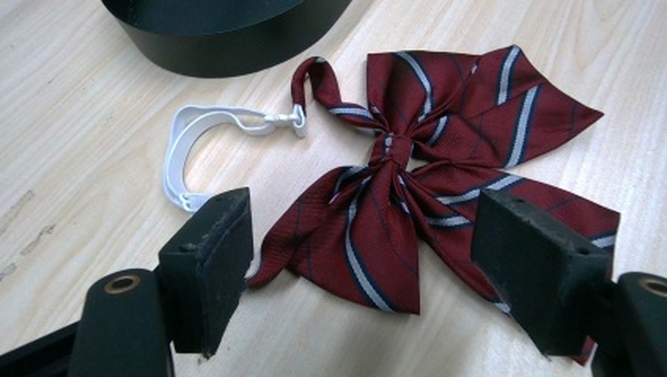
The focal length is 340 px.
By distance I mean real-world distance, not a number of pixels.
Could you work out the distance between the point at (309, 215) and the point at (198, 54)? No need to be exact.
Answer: About 4 inches.
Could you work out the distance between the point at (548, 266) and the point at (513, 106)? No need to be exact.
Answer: About 5 inches.
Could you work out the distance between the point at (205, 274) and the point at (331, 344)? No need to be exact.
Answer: About 3 inches.
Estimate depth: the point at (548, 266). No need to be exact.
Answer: About 3 inches.
